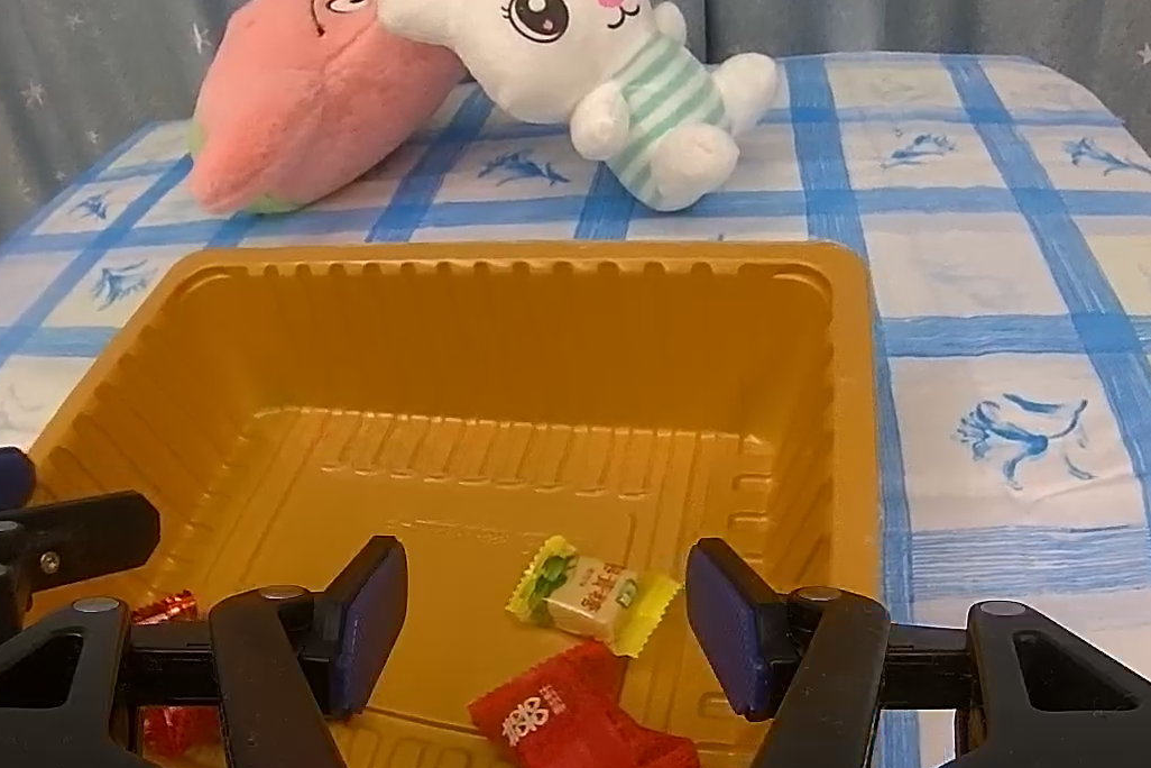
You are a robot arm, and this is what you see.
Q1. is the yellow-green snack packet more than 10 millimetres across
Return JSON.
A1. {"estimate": true}

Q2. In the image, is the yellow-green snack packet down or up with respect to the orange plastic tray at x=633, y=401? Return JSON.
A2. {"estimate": "down"}

